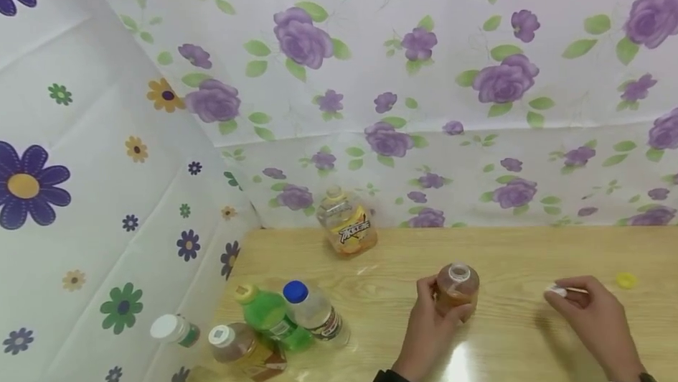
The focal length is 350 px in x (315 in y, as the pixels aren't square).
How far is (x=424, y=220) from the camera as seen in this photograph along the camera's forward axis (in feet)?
2.48

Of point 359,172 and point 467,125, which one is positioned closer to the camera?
point 467,125

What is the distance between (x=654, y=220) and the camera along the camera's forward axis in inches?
25.14

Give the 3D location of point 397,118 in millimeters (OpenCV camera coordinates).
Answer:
(96, -131, 578)

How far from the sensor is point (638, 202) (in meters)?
0.61

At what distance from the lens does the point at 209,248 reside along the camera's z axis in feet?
2.36

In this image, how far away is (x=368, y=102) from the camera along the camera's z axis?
566 millimetres

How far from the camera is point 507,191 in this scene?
25.72 inches

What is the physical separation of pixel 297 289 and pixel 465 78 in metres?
0.41

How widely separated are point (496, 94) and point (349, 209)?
38.0 cm

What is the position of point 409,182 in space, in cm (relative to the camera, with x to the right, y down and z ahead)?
(14.0, -1.8, 68.8)

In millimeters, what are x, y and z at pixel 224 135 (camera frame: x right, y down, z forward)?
(-193, -105, 647)

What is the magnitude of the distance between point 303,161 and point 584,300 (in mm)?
543

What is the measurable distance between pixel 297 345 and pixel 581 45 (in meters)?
0.68

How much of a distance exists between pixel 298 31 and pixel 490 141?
0.35m

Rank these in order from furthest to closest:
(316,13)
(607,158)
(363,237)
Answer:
(363,237)
(607,158)
(316,13)

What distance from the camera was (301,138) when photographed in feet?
2.11

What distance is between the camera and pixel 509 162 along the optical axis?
0.60 metres

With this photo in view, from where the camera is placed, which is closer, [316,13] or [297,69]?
[316,13]

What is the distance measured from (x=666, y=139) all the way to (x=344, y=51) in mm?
531

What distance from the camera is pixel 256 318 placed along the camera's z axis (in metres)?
0.54

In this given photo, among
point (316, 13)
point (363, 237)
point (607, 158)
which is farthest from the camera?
point (363, 237)

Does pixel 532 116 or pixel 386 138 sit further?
pixel 386 138
